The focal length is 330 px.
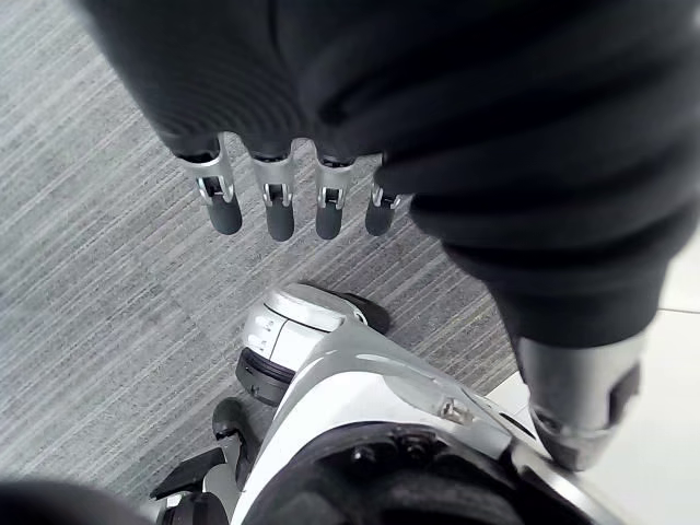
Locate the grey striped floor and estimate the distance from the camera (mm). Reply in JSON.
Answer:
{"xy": [88, 273], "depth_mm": 529}

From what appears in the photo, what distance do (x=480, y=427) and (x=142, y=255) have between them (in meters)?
0.581

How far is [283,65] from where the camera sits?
63 millimetres

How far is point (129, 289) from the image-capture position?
53.6 centimetres

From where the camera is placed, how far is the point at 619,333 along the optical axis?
72 millimetres

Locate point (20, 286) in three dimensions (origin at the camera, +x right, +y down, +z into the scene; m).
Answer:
(-0.545, 0.024, 0.526)

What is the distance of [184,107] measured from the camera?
0.078 metres

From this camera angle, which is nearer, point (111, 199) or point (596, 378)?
point (596, 378)

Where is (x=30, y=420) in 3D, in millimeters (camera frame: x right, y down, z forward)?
(-574, 259, 567)

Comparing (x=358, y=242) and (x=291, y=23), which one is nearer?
(x=291, y=23)

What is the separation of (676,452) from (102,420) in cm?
81.9

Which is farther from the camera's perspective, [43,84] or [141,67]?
[43,84]

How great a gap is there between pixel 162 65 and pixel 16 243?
671 millimetres

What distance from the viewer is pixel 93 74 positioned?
49.6cm

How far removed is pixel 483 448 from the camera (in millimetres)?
91

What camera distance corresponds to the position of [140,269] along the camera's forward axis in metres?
0.532

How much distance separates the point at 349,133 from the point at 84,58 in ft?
2.157

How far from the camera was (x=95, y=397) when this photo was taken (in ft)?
1.853
